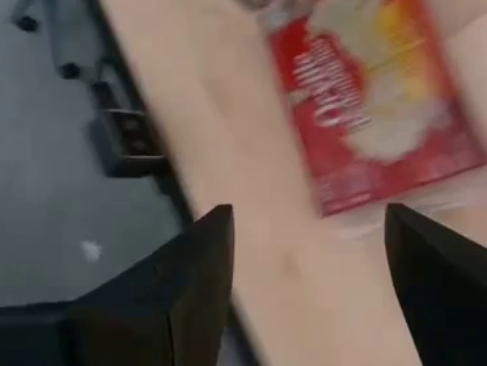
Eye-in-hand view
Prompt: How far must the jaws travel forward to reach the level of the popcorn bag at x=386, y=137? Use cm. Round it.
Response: 14 centimetres

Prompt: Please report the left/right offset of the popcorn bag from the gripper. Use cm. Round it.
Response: right: 5 centimetres

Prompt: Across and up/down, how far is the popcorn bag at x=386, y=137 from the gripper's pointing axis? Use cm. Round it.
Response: right: 5 centimetres / down: 3 centimetres

